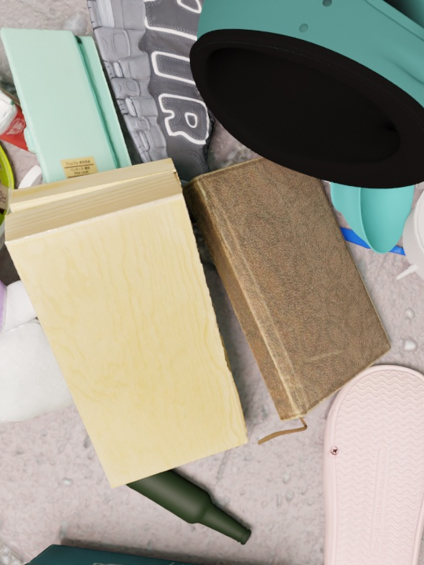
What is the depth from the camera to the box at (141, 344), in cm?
57.6
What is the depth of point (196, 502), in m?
0.638
